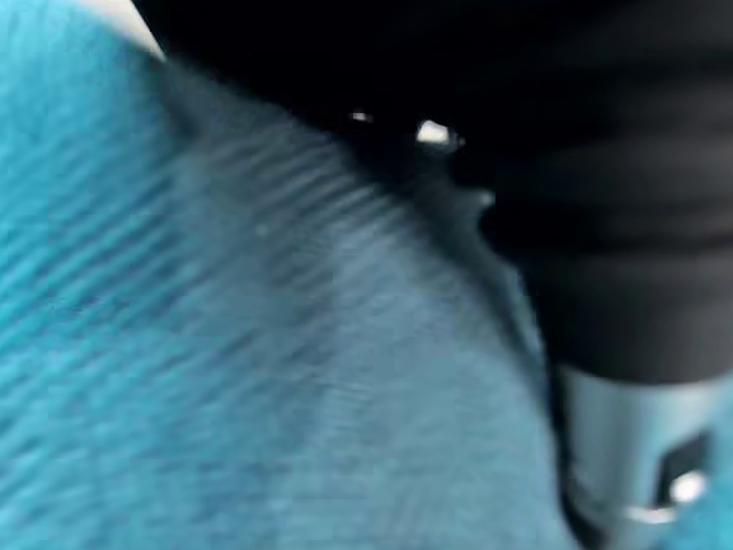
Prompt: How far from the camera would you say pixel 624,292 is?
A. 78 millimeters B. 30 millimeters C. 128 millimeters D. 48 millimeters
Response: A

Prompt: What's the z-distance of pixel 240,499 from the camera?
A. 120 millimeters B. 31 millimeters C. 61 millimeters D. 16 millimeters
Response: C

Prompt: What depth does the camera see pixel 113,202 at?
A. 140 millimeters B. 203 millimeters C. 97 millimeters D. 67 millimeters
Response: D

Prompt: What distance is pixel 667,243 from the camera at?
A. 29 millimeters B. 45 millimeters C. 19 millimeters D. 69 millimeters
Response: D

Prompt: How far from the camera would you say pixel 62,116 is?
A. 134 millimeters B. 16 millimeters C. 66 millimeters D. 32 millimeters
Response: C

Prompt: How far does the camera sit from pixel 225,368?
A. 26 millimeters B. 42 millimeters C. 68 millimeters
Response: C

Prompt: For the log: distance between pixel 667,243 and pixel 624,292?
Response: 13 millimeters

